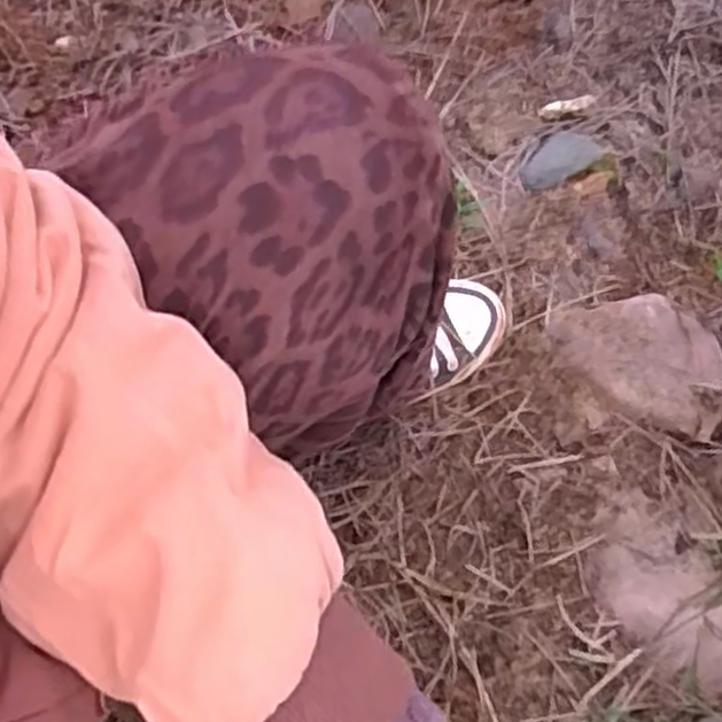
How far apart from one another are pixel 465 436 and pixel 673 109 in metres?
0.38

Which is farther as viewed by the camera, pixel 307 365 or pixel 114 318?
pixel 307 365

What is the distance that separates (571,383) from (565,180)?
18.7cm

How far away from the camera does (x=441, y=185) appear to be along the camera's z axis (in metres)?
0.31

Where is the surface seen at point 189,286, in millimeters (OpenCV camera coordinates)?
(-61, -28, 295)

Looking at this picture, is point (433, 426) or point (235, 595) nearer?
point (235, 595)

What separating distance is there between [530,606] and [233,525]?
0.47m

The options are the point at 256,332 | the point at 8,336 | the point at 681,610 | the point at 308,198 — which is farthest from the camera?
the point at 681,610

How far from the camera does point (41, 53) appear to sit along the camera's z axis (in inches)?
30.95

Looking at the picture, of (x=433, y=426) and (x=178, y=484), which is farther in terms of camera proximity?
(x=433, y=426)

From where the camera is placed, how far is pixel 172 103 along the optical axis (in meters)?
0.29

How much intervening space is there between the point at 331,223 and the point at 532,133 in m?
0.55

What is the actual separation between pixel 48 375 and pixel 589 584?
1.735 ft

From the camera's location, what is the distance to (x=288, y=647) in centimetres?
25.9

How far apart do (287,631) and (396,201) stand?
0.14m

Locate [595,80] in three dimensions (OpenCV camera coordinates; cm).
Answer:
(23.0, -27.5, 78.2)

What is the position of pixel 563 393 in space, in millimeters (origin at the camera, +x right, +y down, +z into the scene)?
(173, 25, 719)

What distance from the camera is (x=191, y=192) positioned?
0.934 ft

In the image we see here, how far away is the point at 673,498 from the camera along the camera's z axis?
695 mm

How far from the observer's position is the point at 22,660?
31.6cm

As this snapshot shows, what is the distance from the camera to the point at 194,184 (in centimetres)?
28.3

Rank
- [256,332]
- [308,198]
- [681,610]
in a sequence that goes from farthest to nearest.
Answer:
[681,610] → [256,332] → [308,198]

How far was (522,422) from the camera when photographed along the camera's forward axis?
71.4cm
